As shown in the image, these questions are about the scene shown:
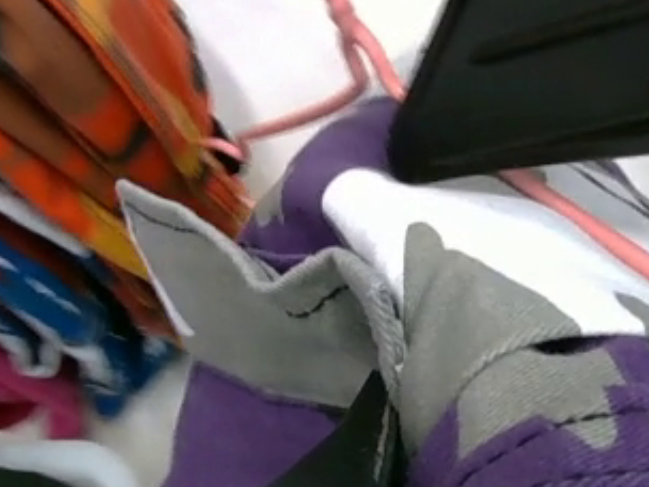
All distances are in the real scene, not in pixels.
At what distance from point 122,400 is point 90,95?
0.21 m

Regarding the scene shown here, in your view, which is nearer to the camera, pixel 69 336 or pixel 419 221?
pixel 419 221

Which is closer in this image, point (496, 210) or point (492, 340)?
point (492, 340)

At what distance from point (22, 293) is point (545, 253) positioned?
262 mm

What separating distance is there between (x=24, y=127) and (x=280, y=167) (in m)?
0.24

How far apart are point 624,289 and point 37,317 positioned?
0.936 ft

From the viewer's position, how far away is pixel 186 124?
35.8cm

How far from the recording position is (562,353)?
0.10 metres

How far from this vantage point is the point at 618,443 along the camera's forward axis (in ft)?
0.27

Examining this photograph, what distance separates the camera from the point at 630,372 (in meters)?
0.09

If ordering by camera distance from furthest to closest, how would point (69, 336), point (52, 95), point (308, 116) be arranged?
1. point (308, 116)
2. point (69, 336)
3. point (52, 95)

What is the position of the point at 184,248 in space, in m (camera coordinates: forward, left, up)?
(0.187, 0.030, -0.001)

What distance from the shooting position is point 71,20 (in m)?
0.29

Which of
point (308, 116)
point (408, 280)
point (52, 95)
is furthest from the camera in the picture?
point (308, 116)

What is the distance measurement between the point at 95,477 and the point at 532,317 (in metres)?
0.28

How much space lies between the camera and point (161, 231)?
193 mm

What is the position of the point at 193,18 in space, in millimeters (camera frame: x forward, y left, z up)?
(639, 94, 165)

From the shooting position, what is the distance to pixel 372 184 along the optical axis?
0.18 meters

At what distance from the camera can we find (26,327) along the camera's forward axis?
1.257 feet

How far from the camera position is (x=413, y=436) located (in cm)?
10.2

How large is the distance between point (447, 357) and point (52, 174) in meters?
0.24

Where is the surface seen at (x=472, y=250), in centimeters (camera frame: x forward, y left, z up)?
(13.9, -2.5, -0.1)

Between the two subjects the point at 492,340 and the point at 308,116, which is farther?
the point at 308,116
